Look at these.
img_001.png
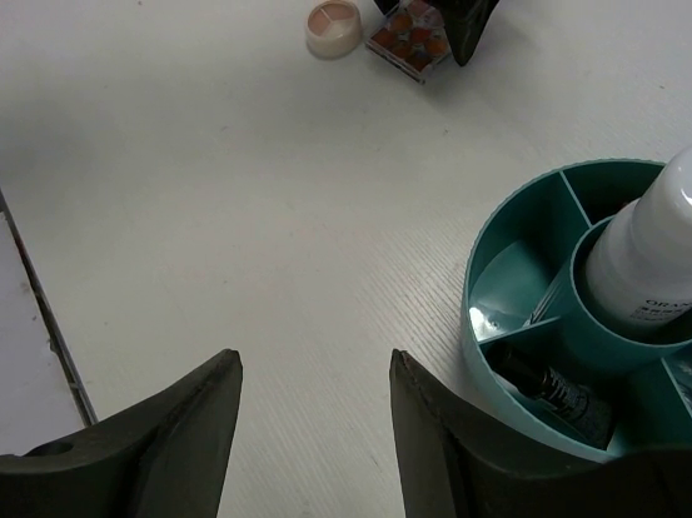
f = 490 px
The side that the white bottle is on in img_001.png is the right.
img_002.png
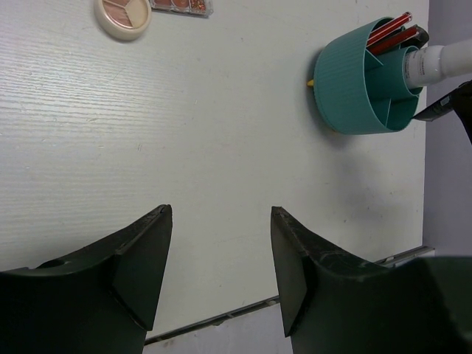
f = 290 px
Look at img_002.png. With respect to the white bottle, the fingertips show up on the left side of the frame.
